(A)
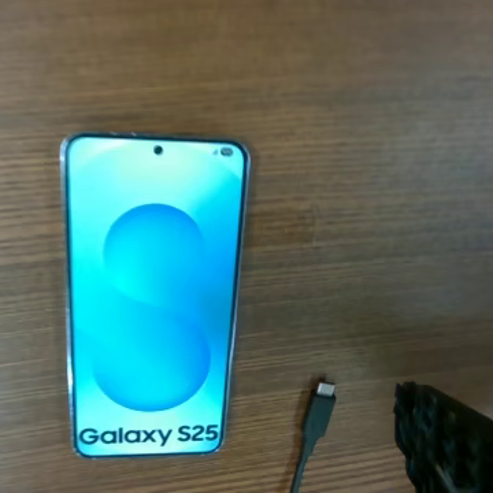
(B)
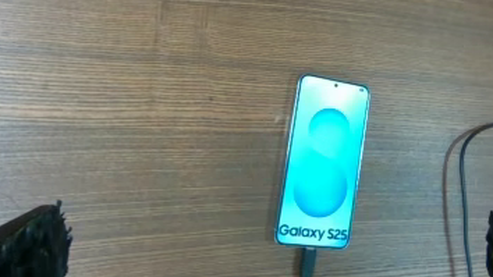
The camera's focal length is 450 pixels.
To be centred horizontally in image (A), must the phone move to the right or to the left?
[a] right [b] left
a

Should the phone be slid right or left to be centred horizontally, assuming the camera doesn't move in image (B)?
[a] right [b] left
b

